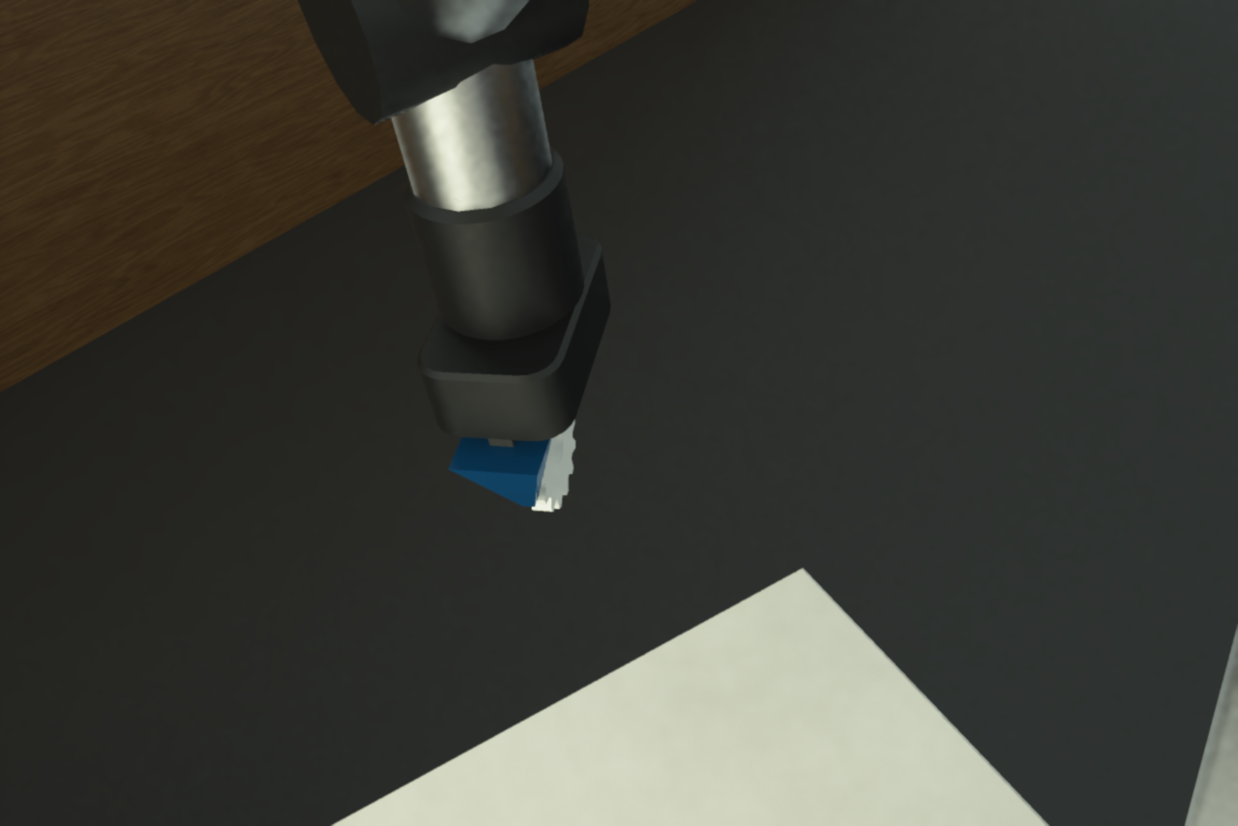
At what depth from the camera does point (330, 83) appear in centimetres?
280.6

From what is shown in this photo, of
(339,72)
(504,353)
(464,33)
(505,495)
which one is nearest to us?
(464,33)

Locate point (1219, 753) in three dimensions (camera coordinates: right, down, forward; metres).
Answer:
(0.086, 0.049, 0.150)

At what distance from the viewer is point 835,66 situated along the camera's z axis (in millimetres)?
3026

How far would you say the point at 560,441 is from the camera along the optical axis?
1.613ft

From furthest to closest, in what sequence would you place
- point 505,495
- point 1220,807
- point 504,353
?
1. point 505,495
2. point 504,353
3. point 1220,807

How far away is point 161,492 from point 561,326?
6.179 ft

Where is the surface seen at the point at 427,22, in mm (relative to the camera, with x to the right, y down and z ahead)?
(-56, -113, 305)

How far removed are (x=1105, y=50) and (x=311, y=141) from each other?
2.120 meters

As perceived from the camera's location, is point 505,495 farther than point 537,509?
No

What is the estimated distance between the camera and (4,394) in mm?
2473

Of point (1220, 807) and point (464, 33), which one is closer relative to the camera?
point (1220, 807)

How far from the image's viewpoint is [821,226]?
93.18 inches

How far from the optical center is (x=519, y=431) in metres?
0.409

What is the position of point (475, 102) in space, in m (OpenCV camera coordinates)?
(-0.046, -0.100, 0.340)

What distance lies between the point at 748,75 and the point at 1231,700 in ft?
10.278

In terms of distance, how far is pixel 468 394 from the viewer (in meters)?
0.400

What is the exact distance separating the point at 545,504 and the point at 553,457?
0.022 meters

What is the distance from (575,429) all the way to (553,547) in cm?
29.9

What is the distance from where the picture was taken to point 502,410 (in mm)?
402

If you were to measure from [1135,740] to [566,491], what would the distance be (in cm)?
110.4

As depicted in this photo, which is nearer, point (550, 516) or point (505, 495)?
point (505, 495)

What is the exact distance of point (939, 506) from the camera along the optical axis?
1659mm
